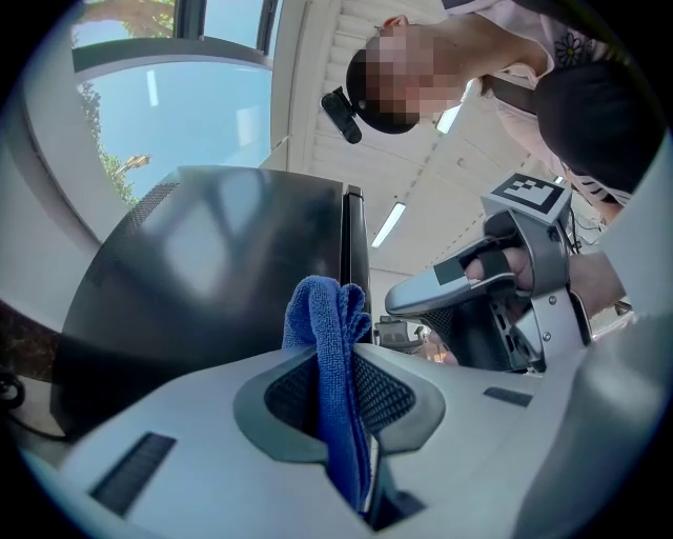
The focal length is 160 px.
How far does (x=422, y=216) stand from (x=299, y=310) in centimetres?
356.7

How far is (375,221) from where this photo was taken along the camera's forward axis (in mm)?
3247

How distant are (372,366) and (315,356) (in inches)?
1.27

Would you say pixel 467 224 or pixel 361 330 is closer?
pixel 361 330

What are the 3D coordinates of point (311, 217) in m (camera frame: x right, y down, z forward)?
(-0.031, -0.066, 0.204)

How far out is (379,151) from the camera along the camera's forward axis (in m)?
2.102

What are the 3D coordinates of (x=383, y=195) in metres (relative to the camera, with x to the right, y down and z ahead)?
(0.888, -1.330, 2.733)

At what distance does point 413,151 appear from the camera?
6.563 feet

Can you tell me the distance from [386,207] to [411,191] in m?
0.575

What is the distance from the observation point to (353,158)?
225.0cm

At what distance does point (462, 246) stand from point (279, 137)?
177.01 inches

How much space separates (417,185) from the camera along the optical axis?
2.469 m

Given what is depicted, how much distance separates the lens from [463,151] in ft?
5.862

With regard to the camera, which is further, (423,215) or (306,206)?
(423,215)

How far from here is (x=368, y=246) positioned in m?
3.872

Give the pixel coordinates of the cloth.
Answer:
[329, 347]

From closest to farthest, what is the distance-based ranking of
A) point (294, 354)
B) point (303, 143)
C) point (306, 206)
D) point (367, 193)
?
point (294, 354) < point (306, 206) < point (303, 143) < point (367, 193)

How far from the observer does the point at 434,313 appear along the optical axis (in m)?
0.138
